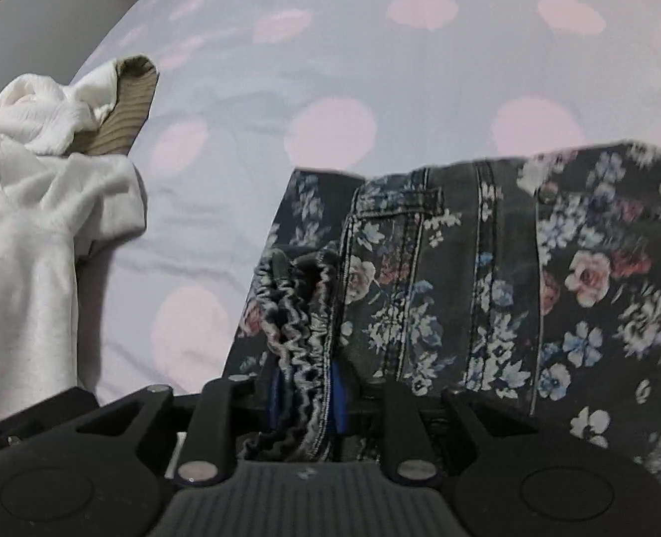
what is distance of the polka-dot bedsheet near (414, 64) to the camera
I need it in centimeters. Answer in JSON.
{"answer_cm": 23.8}
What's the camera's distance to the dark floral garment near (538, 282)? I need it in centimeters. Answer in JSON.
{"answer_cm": 13.2}
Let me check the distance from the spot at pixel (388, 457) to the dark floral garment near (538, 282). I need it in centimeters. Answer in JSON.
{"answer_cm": 10.5}
